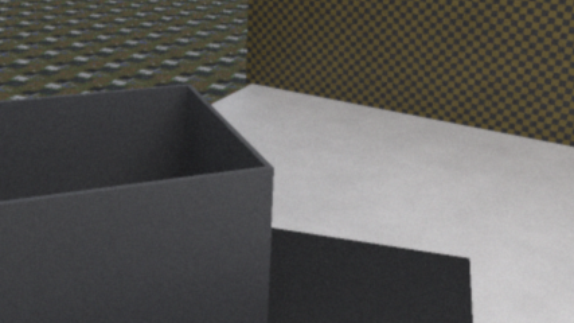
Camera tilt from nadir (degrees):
66
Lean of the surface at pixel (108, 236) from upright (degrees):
0
